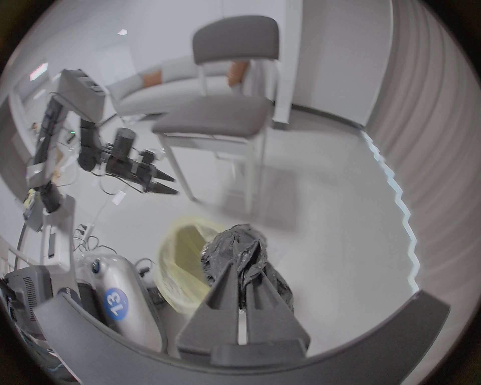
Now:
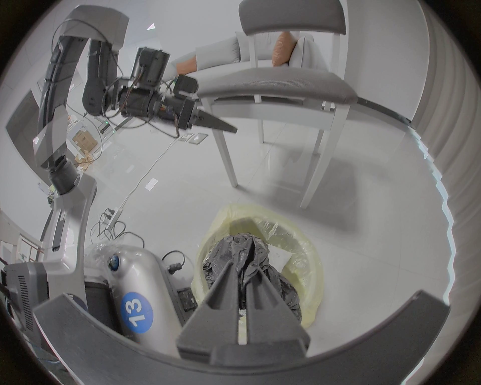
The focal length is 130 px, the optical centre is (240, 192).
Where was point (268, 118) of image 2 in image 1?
[204, 150]
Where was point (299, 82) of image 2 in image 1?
[218, 127]
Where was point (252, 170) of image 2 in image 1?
[206, 184]
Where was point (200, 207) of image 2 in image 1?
[163, 219]
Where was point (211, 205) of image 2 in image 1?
[172, 216]
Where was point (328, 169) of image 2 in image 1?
[273, 178]
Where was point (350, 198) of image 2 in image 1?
[290, 202]
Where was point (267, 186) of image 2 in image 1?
[219, 197]
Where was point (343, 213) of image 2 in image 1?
[283, 215]
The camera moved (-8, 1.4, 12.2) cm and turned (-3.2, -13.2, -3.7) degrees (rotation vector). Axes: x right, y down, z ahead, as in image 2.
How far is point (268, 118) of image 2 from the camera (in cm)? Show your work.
In image 1: (204, 150)
Lens distortion: too large to triangulate
Depth ~ 28.2 cm
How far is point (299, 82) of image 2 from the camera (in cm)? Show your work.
In image 1: (218, 127)
Lens distortion: too large to triangulate
Depth ~ 17.5 cm
